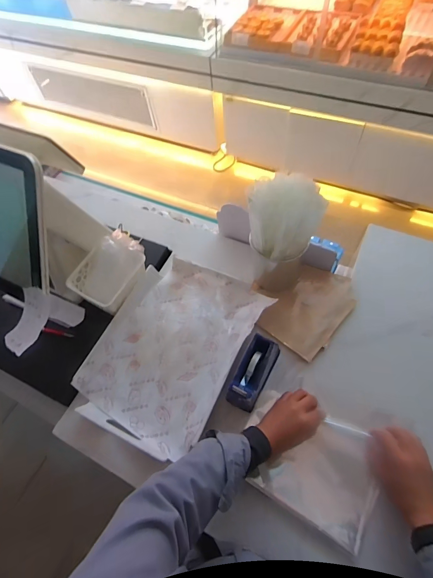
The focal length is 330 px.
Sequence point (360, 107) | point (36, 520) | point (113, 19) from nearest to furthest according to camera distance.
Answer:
1. point (36, 520)
2. point (360, 107)
3. point (113, 19)

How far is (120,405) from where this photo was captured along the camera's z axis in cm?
64.1

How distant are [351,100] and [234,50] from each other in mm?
651

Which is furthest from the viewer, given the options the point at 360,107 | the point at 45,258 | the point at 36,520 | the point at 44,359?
the point at 360,107

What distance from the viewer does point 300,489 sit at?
55.0 centimetres

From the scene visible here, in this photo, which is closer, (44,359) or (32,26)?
(44,359)

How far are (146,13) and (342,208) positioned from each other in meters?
1.621

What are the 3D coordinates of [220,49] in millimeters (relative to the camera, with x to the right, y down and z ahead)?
(23, -1241, 1688)

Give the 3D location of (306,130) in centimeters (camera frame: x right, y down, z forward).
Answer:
(51.6, -90.7, 186.7)

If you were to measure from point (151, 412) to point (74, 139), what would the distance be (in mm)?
2149

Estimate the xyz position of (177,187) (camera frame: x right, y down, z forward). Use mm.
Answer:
(-287, -754, 2417)

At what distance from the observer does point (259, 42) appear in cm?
163.5

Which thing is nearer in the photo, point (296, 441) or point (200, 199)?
point (296, 441)

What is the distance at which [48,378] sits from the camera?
26.67 inches

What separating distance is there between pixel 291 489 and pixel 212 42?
2008mm

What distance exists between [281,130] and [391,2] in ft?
2.607

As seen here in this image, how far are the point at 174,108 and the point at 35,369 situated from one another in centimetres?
203.0

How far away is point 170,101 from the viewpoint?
84.16 inches

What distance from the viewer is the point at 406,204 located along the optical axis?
6.431 feet

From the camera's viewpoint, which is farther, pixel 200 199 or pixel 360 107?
pixel 200 199

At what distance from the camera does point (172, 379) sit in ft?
2.164

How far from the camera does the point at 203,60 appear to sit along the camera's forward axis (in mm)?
1751

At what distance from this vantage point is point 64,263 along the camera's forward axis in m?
0.689
